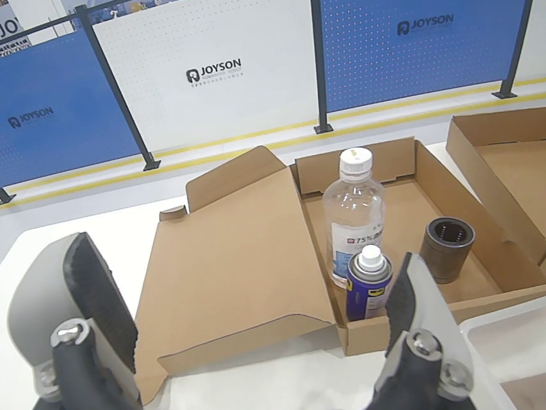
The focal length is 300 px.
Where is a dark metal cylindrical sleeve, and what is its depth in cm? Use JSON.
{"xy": [448, 247], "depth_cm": 33.2}
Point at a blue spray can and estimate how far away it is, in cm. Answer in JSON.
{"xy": [368, 281], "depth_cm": 29.6}
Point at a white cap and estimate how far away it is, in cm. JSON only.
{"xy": [356, 162], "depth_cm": 28.3}
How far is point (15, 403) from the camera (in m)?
0.373
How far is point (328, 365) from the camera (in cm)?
33.7
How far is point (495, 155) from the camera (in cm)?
52.8
